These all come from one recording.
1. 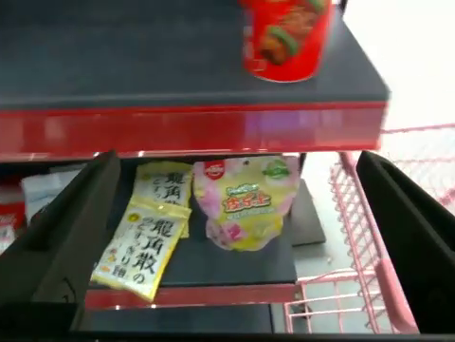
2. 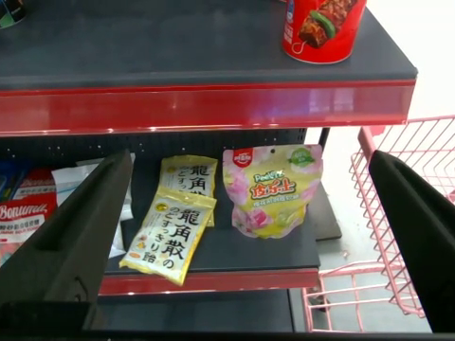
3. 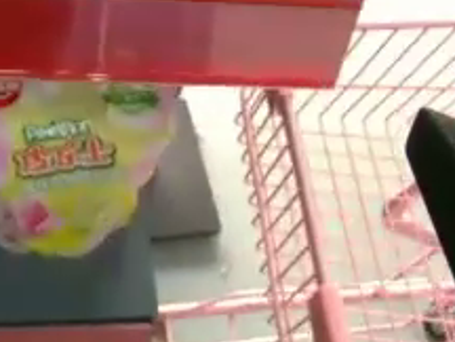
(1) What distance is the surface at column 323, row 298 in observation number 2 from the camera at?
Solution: 1010mm
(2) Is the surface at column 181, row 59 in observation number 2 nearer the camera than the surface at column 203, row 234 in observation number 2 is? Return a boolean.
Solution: True
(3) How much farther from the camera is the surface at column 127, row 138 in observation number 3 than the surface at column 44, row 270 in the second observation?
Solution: 486mm
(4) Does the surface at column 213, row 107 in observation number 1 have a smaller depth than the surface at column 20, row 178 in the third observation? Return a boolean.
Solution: True
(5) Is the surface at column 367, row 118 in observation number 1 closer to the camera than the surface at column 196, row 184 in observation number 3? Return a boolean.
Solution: True
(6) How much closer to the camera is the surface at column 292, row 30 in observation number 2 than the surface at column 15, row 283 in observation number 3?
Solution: 354mm
